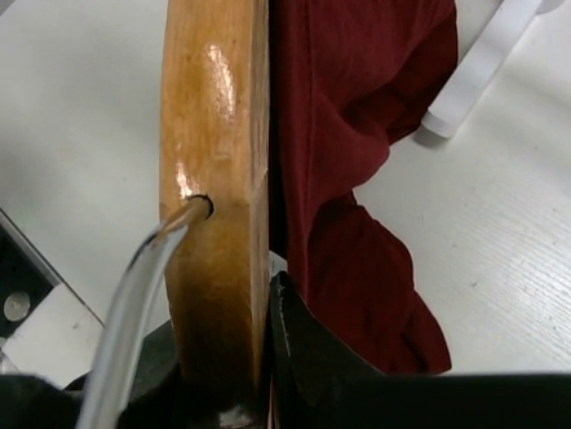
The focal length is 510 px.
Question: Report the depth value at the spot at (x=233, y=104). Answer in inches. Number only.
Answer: 3.0

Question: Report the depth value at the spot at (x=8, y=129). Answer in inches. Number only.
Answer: 23.1

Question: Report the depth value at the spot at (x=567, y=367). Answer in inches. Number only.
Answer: 15.0

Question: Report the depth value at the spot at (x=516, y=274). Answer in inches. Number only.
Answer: 16.2

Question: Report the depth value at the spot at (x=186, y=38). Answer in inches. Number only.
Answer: 3.1

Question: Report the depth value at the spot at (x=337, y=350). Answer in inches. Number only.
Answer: 3.5

